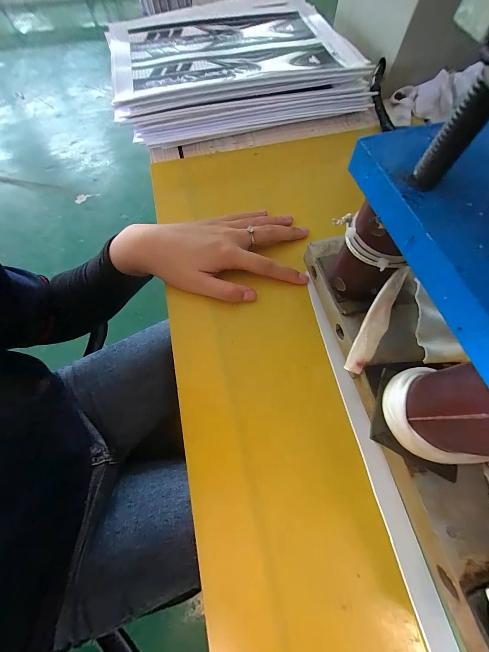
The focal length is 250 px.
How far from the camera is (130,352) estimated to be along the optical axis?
1.491 ft

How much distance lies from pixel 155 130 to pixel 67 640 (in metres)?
0.650

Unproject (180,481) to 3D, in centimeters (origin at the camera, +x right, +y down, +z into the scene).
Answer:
(-9.6, 23.4, 38.5)

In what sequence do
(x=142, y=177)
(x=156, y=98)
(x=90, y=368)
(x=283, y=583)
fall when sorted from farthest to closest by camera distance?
(x=142, y=177) > (x=90, y=368) > (x=156, y=98) > (x=283, y=583)

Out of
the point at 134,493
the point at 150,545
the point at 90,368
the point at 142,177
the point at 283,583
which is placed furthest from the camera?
the point at 142,177

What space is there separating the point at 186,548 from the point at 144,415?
198mm

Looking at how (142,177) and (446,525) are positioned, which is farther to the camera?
(142,177)

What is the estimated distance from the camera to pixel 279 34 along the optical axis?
0.351m

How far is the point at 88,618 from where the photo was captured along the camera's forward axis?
0.330 m

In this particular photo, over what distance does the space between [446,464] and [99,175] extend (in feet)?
6.462

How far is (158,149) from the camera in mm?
329

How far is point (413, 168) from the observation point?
10.3cm

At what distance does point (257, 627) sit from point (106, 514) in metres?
0.298

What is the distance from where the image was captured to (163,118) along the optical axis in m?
0.295

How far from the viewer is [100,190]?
57.08 inches

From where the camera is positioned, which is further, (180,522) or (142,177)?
(142,177)

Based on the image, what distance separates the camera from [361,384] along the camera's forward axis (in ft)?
0.593

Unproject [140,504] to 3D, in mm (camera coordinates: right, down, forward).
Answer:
(-147, 254, 367)

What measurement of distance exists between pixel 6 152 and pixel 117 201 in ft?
3.682

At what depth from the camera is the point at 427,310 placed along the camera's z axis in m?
0.182

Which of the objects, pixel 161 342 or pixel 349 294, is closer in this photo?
pixel 349 294

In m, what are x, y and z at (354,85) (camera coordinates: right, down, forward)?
(0.150, -0.328, 0.315)
